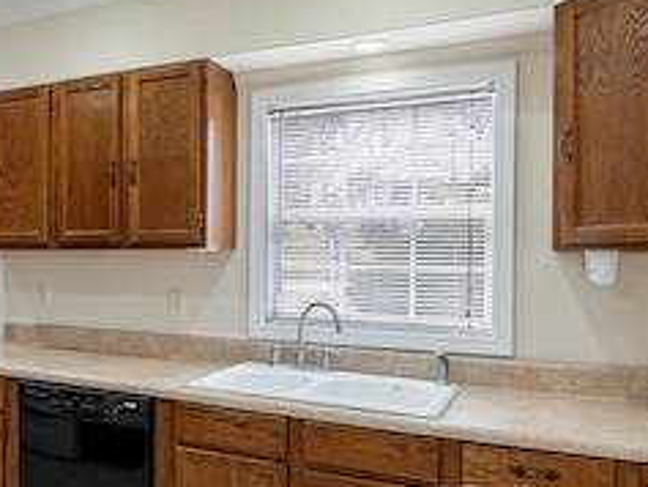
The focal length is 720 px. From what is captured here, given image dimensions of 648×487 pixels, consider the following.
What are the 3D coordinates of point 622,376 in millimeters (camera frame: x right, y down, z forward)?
(955, 451, 2792)

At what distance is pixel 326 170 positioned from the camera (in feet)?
10.6

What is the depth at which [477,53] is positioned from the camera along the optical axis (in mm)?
3001

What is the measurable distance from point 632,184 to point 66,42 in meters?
2.41

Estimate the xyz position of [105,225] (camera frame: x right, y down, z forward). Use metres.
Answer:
(-0.99, -0.08, 3.11)

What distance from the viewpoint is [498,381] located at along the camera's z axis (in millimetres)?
2918

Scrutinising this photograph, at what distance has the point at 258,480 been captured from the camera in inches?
99.7

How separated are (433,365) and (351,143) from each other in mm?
968

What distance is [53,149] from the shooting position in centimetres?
321

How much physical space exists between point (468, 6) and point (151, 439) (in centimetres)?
193

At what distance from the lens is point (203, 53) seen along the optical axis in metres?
3.05

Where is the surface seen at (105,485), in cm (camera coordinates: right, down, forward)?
(-86, 95, 270)

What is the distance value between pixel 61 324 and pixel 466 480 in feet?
7.19

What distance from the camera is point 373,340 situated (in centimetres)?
311

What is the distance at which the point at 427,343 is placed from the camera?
305cm

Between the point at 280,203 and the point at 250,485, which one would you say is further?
the point at 280,203

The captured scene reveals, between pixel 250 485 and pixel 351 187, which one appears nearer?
pixel 250 485

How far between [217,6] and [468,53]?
102cm

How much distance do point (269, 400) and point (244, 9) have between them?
5.27 ft

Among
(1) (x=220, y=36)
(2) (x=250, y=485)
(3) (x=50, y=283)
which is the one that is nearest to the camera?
(2) (x=250, y=485)

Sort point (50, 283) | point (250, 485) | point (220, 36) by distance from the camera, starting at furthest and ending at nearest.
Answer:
point (50, 283), point (220, 36), point (250, 485)

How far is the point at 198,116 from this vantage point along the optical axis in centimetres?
300
